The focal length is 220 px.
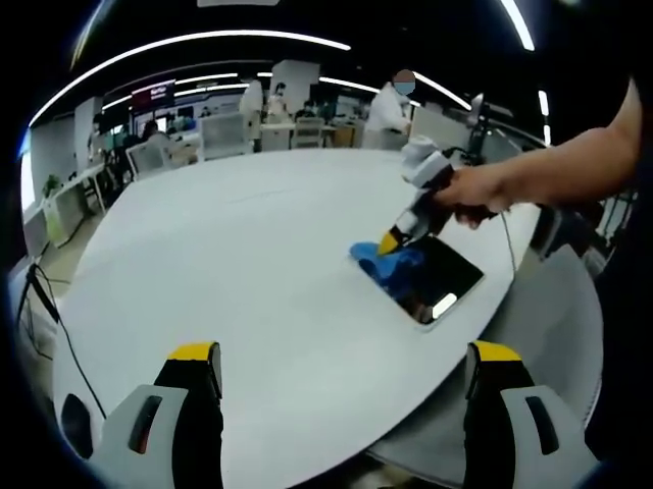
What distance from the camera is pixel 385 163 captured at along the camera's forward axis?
109.4cm

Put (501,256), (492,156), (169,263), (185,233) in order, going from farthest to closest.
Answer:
1. (492,156)
2. (501,256)
3. (185,233)
4. (169,263)

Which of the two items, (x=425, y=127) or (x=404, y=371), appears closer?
(x=404, y=371)

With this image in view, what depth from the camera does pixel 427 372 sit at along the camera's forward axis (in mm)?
213

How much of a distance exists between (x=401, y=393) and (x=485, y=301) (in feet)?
0.789

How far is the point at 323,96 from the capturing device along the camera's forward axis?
3.676m

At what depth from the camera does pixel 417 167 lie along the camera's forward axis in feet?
0.950

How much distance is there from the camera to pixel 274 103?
3769 mm

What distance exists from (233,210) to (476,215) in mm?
521

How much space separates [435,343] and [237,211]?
0.502 m

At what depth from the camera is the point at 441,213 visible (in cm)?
29.7

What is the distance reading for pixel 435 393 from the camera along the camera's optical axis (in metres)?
0.190

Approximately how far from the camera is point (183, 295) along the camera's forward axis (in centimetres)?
26.4

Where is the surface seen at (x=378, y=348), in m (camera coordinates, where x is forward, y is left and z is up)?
(0.241, -0.050, -0.122)

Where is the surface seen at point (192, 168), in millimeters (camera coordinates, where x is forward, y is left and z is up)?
(829, 707, 390)

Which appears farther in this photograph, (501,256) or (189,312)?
(501,256)

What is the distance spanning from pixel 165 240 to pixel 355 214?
0.456 metres

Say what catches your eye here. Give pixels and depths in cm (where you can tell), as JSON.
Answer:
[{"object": "mirror", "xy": [429, 277]}, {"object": "blue cloth", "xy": [383, 262], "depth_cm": 34.7}]
